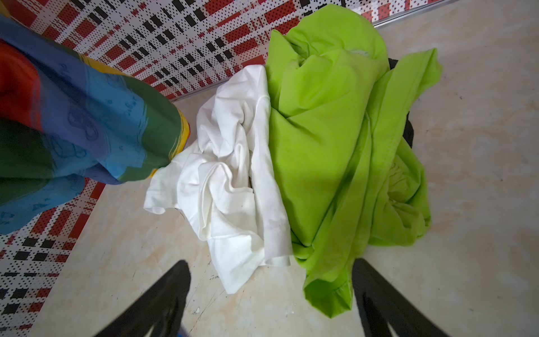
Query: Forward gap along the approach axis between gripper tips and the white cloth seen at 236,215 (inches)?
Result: 4.1 in
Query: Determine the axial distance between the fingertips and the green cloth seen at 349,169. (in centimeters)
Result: 8.4 cm
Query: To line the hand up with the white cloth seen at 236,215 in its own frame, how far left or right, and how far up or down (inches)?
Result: Left 1.4 in and down 2.2 in
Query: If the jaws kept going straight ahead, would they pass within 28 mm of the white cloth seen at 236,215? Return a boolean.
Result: False
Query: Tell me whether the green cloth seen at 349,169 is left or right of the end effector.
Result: Right
